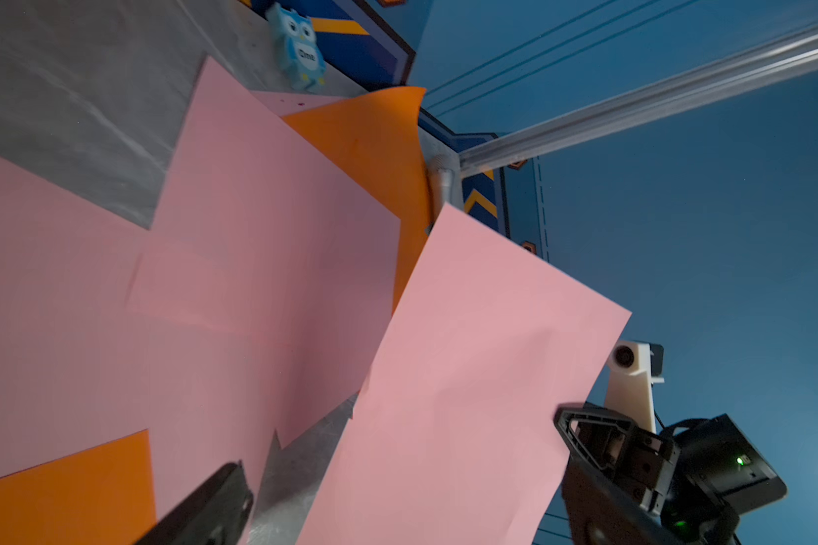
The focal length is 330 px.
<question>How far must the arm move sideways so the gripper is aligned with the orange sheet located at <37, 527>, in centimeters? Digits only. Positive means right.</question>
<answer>-20.8</answer>
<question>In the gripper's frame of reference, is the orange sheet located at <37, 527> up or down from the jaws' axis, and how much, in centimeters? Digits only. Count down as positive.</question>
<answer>10.7</answer>
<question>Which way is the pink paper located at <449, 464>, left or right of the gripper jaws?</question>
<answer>right</answer>
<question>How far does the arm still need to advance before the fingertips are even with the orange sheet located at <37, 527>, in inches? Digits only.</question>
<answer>1.9</answer>
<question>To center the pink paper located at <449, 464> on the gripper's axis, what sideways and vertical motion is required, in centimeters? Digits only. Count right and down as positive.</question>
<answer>3.5, 15.8</answer>
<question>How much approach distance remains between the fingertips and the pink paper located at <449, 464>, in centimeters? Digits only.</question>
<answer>12.5</answer>
